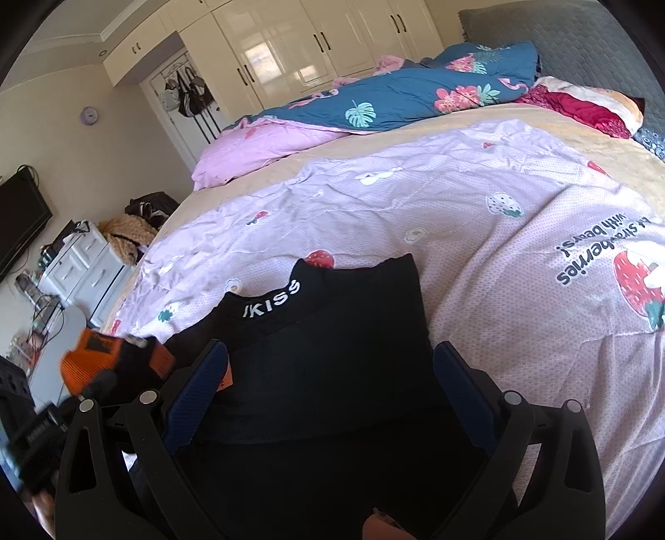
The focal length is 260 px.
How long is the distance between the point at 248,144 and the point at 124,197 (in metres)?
1.732

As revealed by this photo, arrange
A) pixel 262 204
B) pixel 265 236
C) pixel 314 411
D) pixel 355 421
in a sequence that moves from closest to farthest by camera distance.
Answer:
pixel 355 421
pixel 314 411
pixel 265 236
pixel 262 204

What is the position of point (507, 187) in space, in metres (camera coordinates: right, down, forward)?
(0.284, -0.138, 0.321)

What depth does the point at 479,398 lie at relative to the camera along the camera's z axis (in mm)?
66

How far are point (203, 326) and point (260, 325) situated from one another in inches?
4.42

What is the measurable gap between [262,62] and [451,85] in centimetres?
203.6

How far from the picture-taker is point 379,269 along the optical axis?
292mm

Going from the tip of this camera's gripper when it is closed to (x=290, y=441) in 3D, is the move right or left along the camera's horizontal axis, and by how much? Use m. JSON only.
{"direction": "left", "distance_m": 0.036}

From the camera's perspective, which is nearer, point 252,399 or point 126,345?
point 126,345

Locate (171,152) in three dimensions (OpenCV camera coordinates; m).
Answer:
(-2.050, -1.550, 2.552)

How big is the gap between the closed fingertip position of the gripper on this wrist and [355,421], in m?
0.103

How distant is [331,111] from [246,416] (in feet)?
3.202

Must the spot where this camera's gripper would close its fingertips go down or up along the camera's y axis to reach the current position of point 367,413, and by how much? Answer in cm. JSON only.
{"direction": "down", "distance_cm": 7.8}

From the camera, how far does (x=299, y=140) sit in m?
0.941

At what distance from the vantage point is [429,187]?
1.290 ft

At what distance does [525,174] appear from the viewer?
0.325 metres

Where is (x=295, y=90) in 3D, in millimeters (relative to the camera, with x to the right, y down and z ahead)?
(-343, -1767, 2001)

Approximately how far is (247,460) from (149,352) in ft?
0.441

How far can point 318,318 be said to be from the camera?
0.922ft

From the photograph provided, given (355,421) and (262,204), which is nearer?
(355,421)

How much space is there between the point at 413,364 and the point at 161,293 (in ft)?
1.827

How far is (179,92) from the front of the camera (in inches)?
84.54

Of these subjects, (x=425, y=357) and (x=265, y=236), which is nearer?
(x=425, y=357)

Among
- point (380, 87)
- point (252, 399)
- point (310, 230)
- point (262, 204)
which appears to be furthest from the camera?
point (380, 87)

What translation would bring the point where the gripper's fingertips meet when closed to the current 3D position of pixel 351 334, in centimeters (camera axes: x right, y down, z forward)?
(2.0, 2.5, 11.9)

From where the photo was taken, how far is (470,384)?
7.4cm

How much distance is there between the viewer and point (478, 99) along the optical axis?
667 mm
